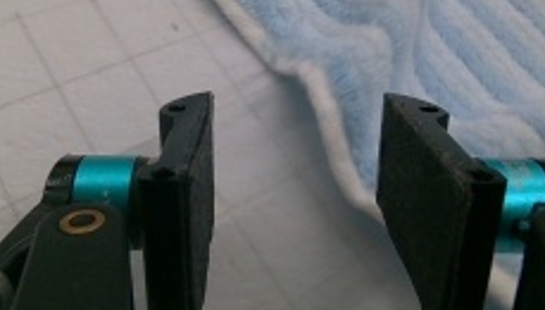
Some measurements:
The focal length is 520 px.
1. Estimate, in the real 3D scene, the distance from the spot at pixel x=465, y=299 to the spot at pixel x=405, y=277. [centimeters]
4.1
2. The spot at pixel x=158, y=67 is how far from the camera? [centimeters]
13.0
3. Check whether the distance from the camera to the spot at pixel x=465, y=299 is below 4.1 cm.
no
